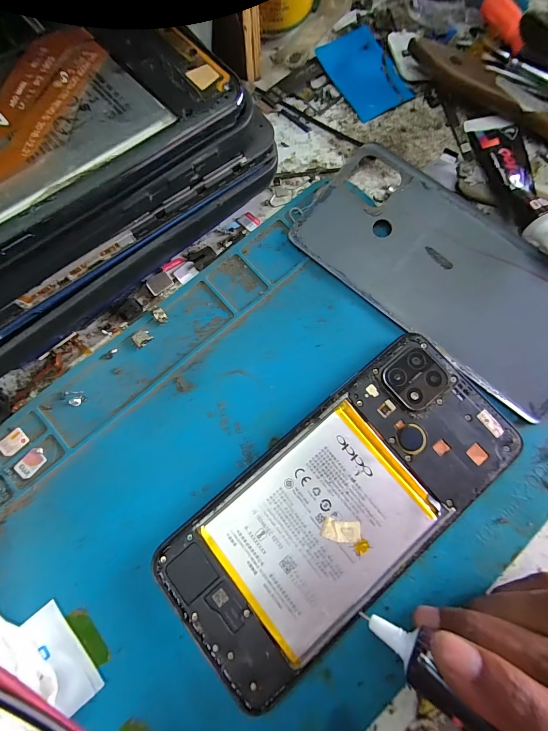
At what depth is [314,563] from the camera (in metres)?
0.124

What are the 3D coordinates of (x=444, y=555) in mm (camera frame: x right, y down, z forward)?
(75, 84, 131)

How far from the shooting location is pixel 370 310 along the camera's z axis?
0.506ft

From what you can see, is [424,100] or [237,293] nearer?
[237,293]

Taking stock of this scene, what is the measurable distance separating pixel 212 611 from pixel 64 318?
134mm

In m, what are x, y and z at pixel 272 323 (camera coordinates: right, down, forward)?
(-0.001, -0.022, 0.154)

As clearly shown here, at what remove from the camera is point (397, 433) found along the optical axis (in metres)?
0.135

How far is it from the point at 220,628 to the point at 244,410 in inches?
3.45

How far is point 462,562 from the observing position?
131 millimetres

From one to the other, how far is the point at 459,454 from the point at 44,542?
191 mm

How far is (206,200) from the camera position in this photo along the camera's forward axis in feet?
0.420

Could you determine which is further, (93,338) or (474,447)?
(93,338)

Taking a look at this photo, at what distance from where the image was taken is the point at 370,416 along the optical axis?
5.39 inches

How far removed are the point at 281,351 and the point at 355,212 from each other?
0.087 meters

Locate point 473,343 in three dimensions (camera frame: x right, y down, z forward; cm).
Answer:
(10.2, -1.1, 15.2)

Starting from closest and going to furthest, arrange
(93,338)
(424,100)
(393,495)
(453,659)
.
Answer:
1. (453,659)
2. (393,495)
3. (93,338)
4. (424,100)

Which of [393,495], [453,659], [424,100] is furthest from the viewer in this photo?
[424,100]

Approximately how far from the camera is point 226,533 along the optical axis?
0.126m

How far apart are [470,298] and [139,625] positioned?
21.7 centimetres

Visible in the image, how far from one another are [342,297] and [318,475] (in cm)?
9.0

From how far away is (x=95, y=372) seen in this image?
147 mm

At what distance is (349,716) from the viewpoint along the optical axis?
0.120 m

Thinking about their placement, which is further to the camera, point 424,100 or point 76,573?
point 424,100
